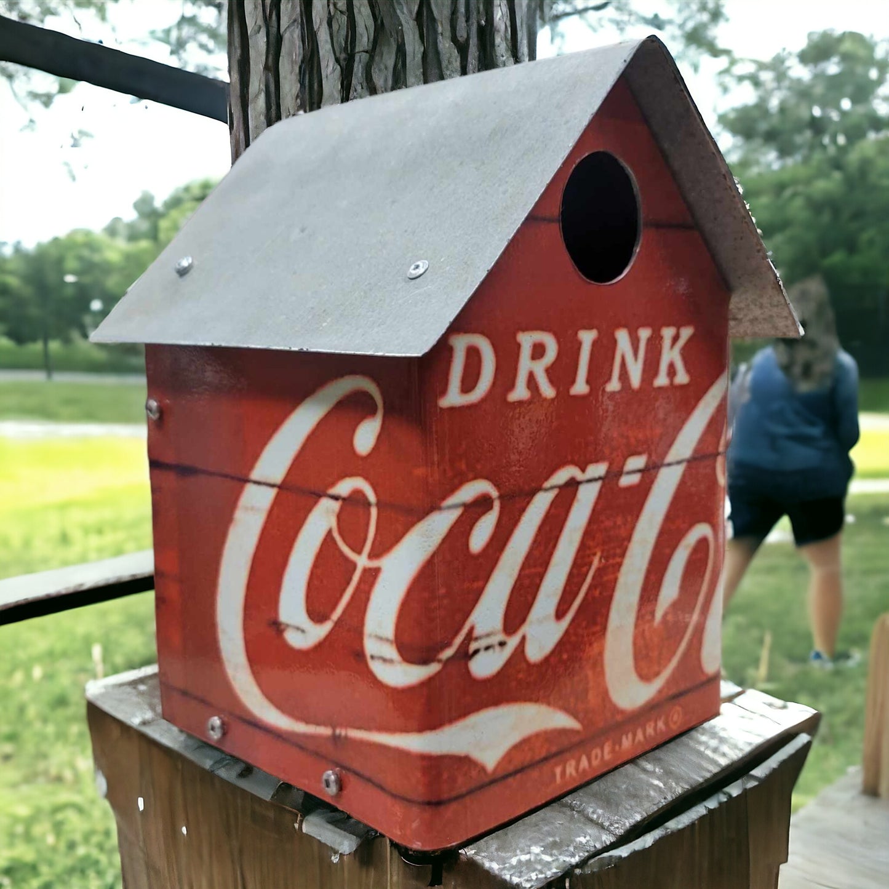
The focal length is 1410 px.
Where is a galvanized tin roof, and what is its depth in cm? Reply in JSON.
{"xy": [418, 203], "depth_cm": 41.3}
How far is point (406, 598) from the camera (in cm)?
39.1
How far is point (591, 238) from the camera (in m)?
0.470
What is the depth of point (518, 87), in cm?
42.3
